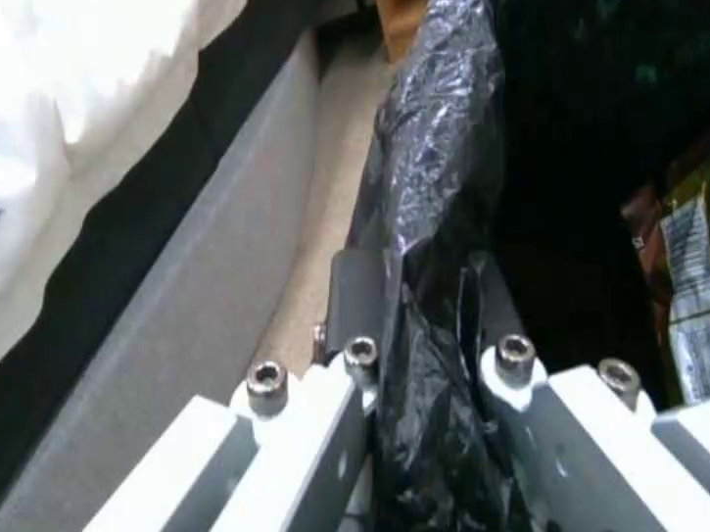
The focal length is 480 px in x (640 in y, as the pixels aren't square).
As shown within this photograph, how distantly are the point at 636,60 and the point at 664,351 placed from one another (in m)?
0.106

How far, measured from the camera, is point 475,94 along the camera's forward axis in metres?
0.106

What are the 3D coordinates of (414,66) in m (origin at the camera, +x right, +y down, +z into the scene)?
(0.015, -0.037, 0.117)

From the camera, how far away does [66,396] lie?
0.442 meters

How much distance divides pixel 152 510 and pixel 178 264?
0.524m

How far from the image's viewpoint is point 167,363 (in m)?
0.542

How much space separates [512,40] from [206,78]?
1.966ft

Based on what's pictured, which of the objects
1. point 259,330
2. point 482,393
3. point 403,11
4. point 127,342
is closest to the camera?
point 482,393

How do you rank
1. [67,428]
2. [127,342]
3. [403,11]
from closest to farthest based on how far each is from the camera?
[67,428]
[127,342]
[403,11]

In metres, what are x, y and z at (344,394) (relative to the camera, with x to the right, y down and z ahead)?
(-0.002, 0.017, 0.085)

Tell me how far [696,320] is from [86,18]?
46.5 centimetres

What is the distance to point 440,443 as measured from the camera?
8.5 centimetres

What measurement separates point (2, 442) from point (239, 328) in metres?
0.307

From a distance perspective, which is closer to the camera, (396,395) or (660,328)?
(396,395)

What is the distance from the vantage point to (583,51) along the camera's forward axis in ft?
0.543

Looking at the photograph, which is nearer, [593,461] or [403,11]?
[593,461]

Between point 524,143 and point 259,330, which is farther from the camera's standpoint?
point 259,330

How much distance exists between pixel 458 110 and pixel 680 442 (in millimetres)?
62

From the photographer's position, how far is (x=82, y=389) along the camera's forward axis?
453 mm

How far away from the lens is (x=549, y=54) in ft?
0.528

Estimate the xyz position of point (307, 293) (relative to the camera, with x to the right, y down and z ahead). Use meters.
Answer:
(-0.075, 0.031, 0.760)

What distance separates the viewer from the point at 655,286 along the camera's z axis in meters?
0.221

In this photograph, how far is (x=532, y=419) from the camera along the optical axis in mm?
86
